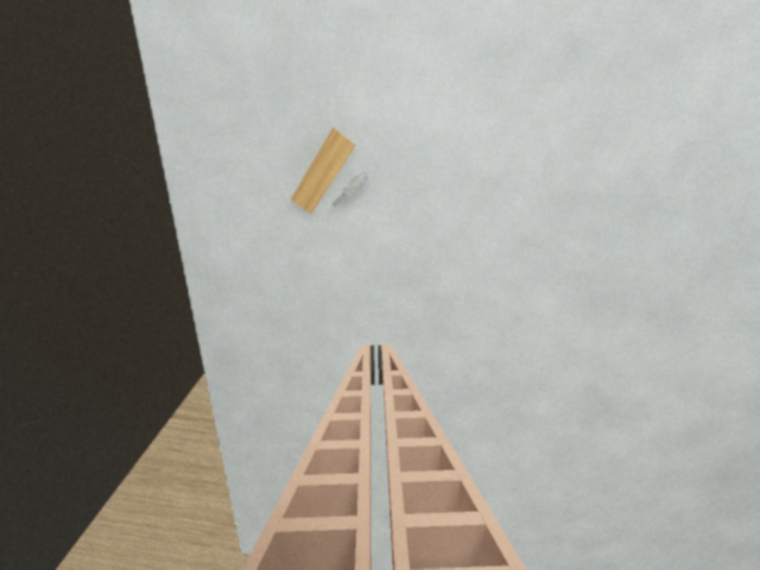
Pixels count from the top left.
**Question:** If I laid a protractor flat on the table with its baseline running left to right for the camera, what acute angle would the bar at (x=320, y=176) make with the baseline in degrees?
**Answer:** 54

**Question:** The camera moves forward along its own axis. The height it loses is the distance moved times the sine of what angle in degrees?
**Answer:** 60

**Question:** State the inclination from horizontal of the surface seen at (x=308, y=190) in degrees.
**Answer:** 0

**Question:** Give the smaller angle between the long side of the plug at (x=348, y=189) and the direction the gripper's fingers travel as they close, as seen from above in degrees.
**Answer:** 41

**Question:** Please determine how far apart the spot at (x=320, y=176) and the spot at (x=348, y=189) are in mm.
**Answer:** 29

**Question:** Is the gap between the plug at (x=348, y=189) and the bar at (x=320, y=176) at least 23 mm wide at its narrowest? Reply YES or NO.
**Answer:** NO.

